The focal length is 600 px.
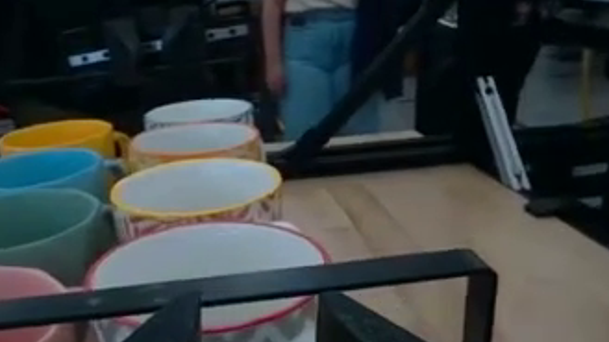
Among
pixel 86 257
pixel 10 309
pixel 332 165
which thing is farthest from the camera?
pixel 332 165

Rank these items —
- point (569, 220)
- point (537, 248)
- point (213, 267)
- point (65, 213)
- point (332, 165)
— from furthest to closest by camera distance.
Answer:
point (332, 165), point (569, 220), point (537, 248), point (65, 213), point (213, 267)

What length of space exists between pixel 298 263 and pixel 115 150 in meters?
0.310

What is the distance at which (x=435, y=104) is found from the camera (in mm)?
885

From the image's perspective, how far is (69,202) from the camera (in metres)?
0.316

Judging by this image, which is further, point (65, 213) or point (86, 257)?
point (65, 213)

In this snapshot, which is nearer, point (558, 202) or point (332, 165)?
point (558, 202)

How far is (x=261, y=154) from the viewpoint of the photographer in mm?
376

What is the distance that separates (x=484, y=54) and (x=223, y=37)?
365mm

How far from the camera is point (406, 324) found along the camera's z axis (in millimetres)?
443

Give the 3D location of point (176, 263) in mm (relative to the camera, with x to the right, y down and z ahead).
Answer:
(-48, 34, 218)

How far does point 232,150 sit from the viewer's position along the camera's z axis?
1.132 ft

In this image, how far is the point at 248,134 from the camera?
1.298ft

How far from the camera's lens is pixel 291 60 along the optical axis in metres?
2.567

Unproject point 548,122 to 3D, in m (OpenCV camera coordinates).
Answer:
(0.320, -0.061, 0.857)

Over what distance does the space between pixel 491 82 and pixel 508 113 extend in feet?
0.149

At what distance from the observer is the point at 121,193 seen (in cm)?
28.5

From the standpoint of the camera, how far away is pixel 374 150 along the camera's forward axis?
0.833 m

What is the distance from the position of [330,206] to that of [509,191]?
0.665 feet

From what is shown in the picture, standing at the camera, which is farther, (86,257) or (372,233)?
(372,233)

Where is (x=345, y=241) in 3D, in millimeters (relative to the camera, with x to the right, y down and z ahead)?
(38, 68, 586)

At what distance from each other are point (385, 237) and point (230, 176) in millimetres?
306

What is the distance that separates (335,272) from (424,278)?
0.019 metres
